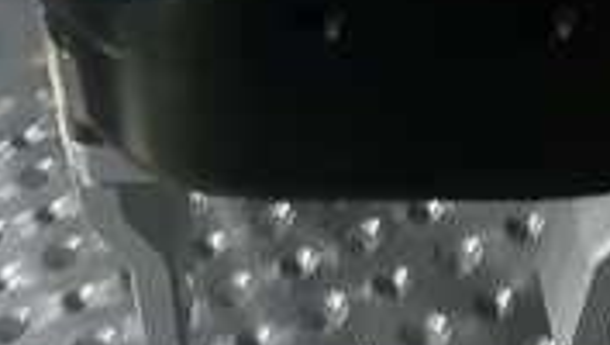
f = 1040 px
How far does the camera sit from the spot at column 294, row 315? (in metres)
0.198 m.
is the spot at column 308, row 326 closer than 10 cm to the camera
No.
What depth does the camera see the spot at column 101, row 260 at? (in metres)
0.217 m.
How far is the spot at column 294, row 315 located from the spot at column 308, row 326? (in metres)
0.004 m.
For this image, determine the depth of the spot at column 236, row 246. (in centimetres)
21.4 cm.
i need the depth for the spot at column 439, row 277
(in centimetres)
19.8 cm.
